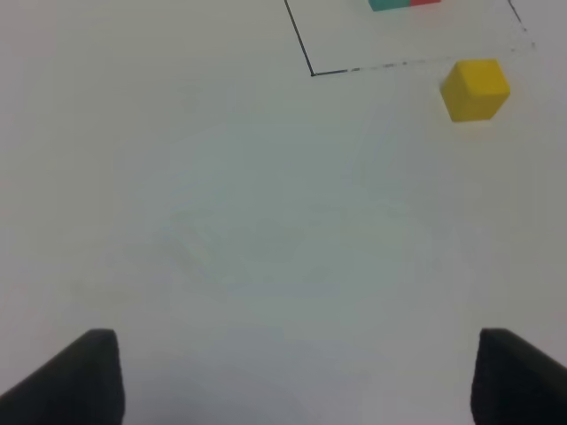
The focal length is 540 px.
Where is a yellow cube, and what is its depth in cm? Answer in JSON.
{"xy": [475, 88], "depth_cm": 45.5}
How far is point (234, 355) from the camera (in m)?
0.365
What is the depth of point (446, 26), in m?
0.542
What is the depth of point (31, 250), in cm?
38.1
